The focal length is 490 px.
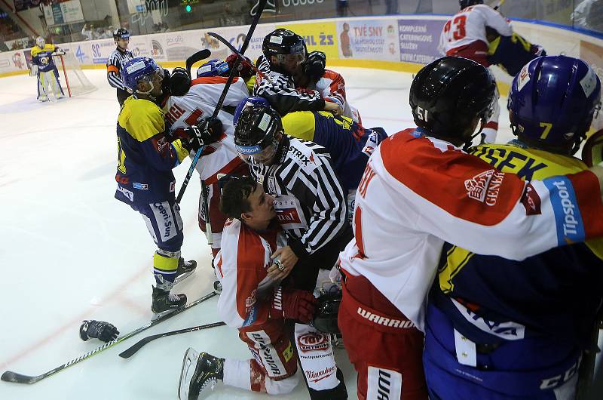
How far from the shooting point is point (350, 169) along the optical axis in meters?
2.34

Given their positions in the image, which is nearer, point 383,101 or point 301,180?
point 301,180

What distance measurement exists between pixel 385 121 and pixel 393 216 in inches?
191

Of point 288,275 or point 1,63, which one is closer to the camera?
point 288,275

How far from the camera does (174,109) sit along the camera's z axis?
274 cm

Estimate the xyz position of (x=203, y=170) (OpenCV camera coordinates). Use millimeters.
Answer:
(-566, -173, 2854)

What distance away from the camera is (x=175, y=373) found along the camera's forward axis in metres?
2.44

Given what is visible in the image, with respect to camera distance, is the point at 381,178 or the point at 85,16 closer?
the point at 381,178

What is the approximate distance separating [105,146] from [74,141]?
82 centimetres

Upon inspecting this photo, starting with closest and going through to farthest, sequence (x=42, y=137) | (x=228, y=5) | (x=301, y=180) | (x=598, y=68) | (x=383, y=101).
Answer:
(x=301, y=180) → (x=598, y=68) → (x=383, y=101) → (x=42, y=137) → (x=228, y=5)

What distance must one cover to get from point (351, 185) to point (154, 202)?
120 centimetres

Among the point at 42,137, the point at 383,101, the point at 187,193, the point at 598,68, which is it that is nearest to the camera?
the point at 598,68

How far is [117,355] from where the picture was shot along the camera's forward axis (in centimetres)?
265

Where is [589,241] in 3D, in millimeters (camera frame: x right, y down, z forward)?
(502, 73, 859)

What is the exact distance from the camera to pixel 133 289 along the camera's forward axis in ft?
10.8

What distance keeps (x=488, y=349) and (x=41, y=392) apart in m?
2.36

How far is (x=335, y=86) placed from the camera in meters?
3.09

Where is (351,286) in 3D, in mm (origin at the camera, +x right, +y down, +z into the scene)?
(138, 238, 1358)

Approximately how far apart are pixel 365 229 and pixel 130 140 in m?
1.88

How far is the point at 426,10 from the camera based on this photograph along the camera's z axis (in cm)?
798

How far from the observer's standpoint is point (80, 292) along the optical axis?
3359 mm

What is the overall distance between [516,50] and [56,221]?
426 centimetres

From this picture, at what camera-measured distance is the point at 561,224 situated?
0.81m
